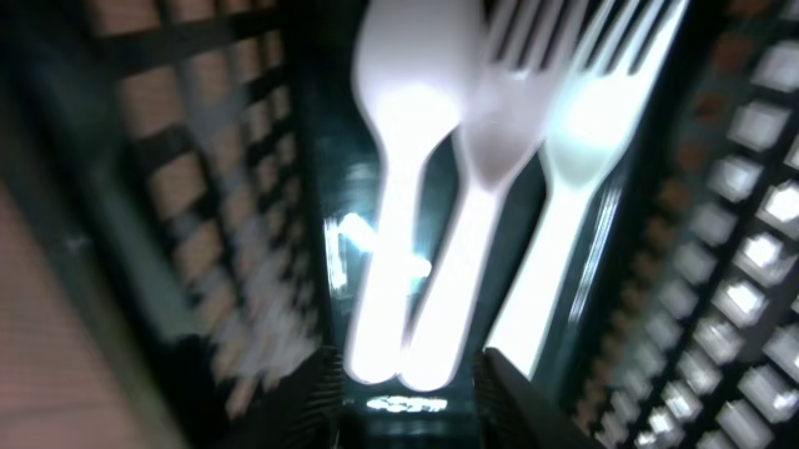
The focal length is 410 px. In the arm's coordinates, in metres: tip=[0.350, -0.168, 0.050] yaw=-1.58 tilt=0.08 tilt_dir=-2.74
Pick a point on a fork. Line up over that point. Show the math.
Fork: pixel (606, 91)
Spot straight below the gripper: (395, 247)
Error right in the image ≈ 0.058 m
Error up in the image ≈ 0.054 m
Image right, in the arm's axes = (cos(yaw), sin(yaw)) = (cos(-1.58), sin(-1.58)) = (-0.009, -1.000)
Image up, in the arm's axes = (-sin(yaw), cos(yaw)) = (1.000, -0.009)
Move = error right * image right + error up * image up = 0.058 * (-0.009, -1.000) + 0.054 * (1.000, -0.009) = (0.053, -0.058) m
New position = tip + move = (0.350, -0.168) + (0.053, -0.058) = (0.403, -0.226) m
Distance to move = sqrt(0.053^2 + (-0.058)^2) = 0.079 m
Lined up before the move (within 0.02 m)? 0.079 >= 0.02, so no
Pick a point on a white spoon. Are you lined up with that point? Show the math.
White spoon: pixel (417, 50)
Spot straight below the gripper: (395, 247)
Error right in the image ≈ 0.005 m
Error up in the image ≈ 0.063 m
Image right, in the arm's axes = (cos(yaw), sin(yaw)) = (cos(-1.58), sin(-1.58)) = (-0.009, -1.000)
Image up, in the arm's axes = (-sin(yaw), cos(yaw)) = (1.000, -0.009)
Move = error right * image right + error up * image up = 0.005 * (-0.009, -1.000) + 0.063 * (1.000, -0.009) = (0.063, -0.006) m
New position = tip + move = (0.350, -0.168) + (0.063, -0.006) = (0.413, -0.174) m
Distance to move = sqrt(0.063^2 + (-0.006)^2) = 0.063 m
Lined up (within 0.02 m)? 0.063 >= 0.02, so no
